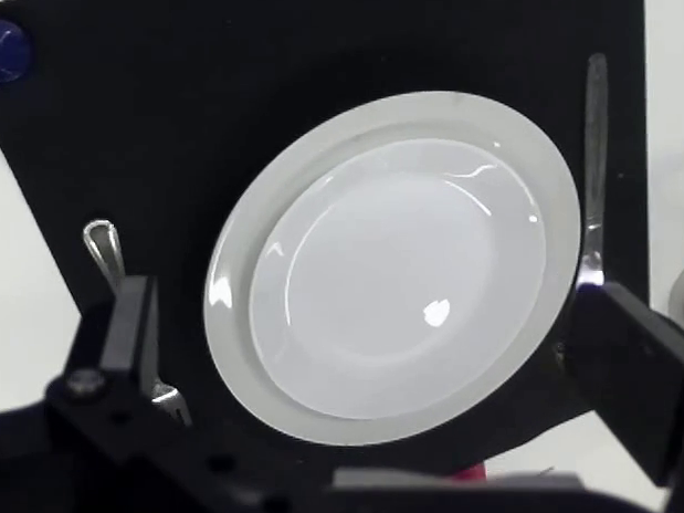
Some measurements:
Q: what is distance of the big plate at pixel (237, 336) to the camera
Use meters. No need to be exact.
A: 0.45
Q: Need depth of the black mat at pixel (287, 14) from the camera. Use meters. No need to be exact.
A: 0.39
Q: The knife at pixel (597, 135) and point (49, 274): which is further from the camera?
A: knife at pixel (597, 135)
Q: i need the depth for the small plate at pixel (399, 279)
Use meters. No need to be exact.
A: 0.49
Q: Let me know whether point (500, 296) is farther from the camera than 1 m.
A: no
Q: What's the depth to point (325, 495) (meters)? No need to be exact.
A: 0.09
